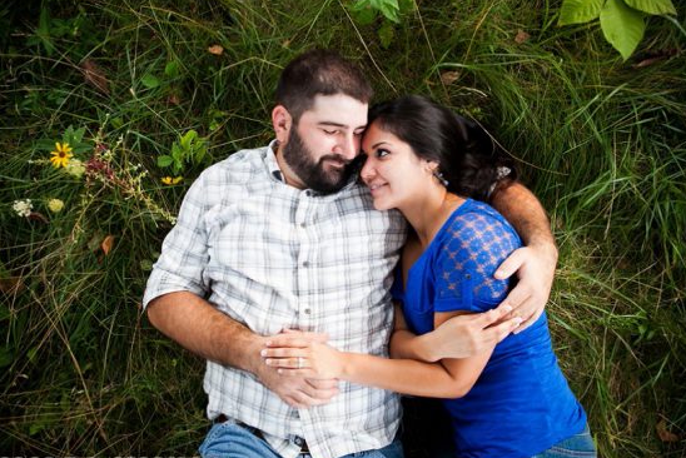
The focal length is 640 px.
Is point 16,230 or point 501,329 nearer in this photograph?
point 501,329

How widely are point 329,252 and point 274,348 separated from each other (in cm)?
41

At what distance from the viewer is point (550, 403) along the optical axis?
2.19 meters

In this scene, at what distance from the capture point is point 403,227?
2.48 meters

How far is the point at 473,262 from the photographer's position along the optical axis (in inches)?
79.6

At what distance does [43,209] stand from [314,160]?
1.39 metres

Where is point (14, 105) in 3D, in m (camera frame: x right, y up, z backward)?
(-1.50, 0.56, -2.93)

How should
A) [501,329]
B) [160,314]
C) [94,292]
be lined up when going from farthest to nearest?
1. [94,292]
2. [160,314]
3. [501,329]

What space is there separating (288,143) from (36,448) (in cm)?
180

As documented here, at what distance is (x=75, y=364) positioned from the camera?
2.85 m

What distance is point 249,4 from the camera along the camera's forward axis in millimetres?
2884

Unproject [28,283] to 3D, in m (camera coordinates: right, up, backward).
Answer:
(-1.40, -0.24, -2.86)

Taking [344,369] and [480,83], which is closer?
[344,369]

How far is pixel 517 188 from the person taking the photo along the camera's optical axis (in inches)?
99.8

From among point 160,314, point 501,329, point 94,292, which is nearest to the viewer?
point 501,329

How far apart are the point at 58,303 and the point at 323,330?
50.6 inches

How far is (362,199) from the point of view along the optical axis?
7.99 ft

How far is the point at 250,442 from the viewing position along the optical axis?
2.31m

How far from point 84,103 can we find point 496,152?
1.86 metres

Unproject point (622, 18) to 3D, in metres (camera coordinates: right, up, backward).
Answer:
(1.04, 0.79, -2.36)

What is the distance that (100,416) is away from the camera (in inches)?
113

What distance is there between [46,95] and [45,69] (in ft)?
0.45

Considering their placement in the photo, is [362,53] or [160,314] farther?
[362,53]
